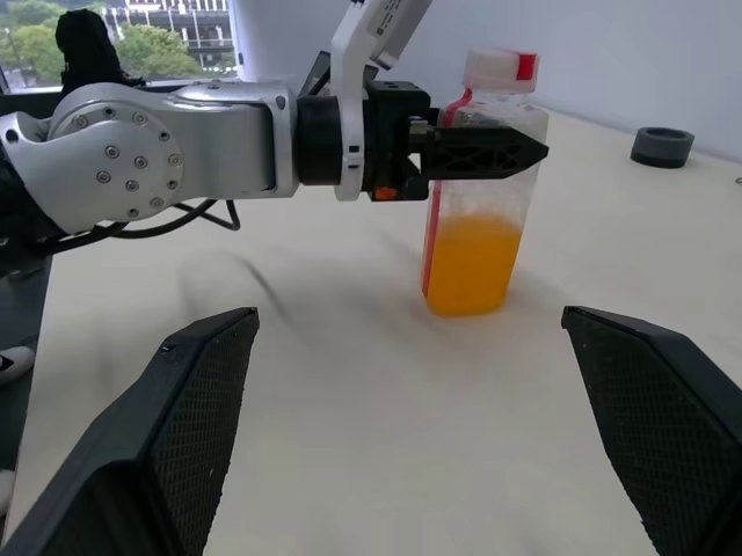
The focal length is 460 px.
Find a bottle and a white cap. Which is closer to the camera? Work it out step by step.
Bottle: pixel (475, 217), depth ~ 27.5 cm
White cap: pixel (495, 70), depth ~ 24.6 cm
Depths: 24.6 < 27.5
Closer to the camera: white cap
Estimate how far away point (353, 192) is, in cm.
26.6
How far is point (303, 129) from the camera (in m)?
0.244
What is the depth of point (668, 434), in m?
0.069
